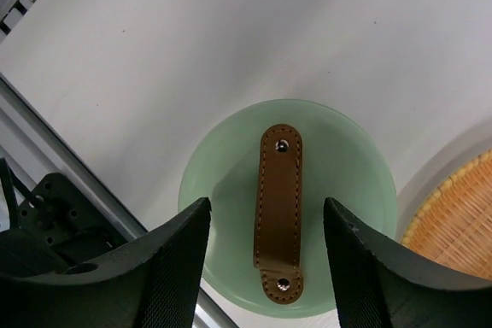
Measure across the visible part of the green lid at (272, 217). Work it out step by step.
True size ≈ 10.5 cm
Endpoints: (214, 287), (353, 122)
Apparent size = √((353 − 214)² + (287 − 122)²) = 216 px
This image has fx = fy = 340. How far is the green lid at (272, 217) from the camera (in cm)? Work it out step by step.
Distance from the camera = focal length × true size / apparent size = 340 × 10.5 / 216 = 16.5 cm
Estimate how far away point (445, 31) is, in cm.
29.8
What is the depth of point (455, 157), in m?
0.303
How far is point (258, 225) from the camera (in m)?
0.145
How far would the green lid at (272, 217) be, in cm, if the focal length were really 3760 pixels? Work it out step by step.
Distance from the camera = focal length × true size / apparent size = 3760 × 10.5 / 216 = 182.8 cm
